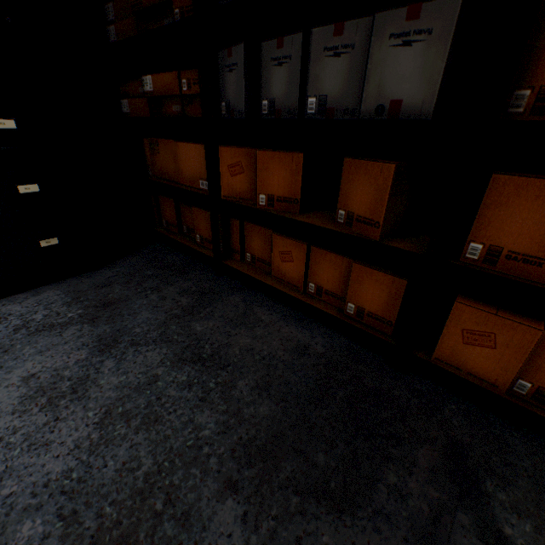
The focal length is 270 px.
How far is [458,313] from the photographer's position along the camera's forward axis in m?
0.96

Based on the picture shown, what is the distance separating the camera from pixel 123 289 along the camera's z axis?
5.58ft

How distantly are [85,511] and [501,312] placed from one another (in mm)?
1363

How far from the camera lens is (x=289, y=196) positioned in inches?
53.5

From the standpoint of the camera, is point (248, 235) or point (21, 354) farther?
point (248, 235)

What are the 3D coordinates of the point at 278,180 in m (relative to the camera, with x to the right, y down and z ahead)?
(0.03, -0.46, 1.35)

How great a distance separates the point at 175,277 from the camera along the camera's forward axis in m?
1.86

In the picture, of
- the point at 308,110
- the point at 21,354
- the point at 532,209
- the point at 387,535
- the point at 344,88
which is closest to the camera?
the point at 387,535

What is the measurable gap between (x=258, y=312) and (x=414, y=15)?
4.30 ft

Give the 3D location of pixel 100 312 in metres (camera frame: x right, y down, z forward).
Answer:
(-0.94, 0.22, 1.50)

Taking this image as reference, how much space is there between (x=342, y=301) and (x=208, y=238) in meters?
1.09

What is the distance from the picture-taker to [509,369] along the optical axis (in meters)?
0.92

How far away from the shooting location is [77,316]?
1459 mm

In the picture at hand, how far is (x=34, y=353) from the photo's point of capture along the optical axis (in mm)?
1219

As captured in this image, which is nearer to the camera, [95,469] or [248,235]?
[95,469]

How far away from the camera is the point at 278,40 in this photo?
110 centimetres

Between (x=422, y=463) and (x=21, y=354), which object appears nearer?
(x=422, y=463)

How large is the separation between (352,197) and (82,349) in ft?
4.52

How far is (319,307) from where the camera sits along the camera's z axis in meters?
1.39

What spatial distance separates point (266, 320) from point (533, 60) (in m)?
1.31

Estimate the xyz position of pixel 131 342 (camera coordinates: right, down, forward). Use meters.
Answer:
(-0.67, 0.33, 1.30)

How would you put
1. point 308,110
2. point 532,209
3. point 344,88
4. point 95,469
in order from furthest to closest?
point 308,110 → point 344,88 → point 95,469 → point 532,209

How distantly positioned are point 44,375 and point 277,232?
4.00 ft
